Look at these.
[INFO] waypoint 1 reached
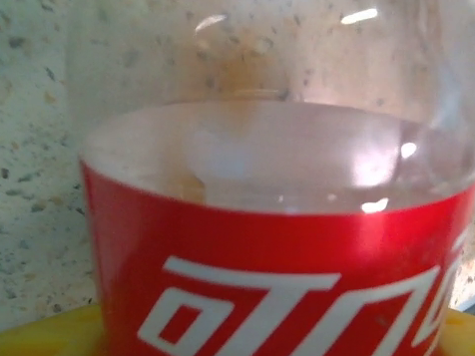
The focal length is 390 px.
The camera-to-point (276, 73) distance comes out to 95 millimeters.
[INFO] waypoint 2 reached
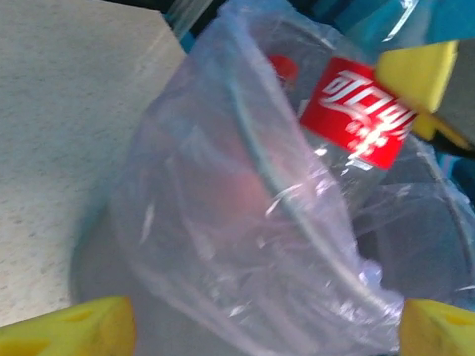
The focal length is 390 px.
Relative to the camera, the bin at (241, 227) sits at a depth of 172 millimeters.
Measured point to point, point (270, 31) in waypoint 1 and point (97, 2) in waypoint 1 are 38 millimeters apart.
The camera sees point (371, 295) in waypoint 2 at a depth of 173 millimeters.
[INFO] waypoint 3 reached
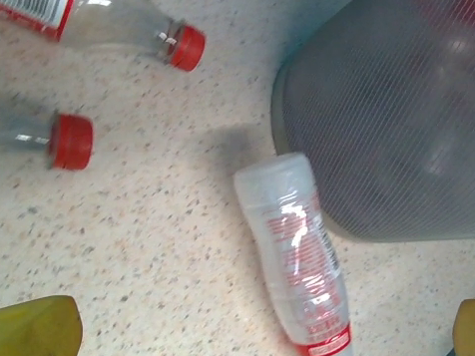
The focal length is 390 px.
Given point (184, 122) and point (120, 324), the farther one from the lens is point (184, 122).
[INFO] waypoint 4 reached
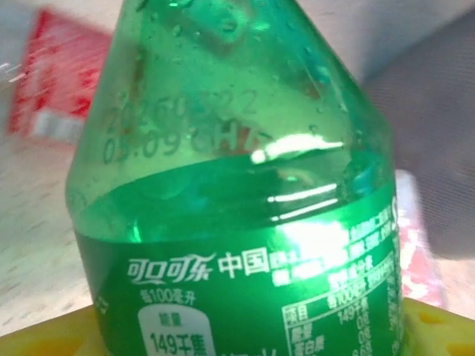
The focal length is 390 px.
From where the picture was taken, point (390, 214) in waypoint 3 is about 271 millimeters away.
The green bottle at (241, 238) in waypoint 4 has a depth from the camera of 49 millimeters.
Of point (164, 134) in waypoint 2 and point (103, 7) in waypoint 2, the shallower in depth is point (164, 134) in waypoint 2.
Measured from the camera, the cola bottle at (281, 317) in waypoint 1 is 49 millimeters away.
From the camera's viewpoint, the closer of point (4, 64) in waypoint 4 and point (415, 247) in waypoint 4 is point (4, 64) in waypoint 4.
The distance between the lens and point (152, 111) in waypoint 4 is 54 millimeters.
